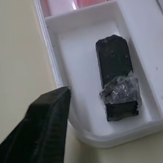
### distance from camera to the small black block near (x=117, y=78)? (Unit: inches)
4.7 inches.

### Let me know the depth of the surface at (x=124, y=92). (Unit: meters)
0.115 meters.

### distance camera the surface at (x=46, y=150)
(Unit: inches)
2.9 inches.

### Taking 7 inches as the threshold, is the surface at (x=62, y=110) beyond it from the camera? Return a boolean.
False

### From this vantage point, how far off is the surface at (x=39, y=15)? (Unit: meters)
0.145 meters.

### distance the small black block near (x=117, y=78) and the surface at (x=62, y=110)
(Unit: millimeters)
35 millimeters.

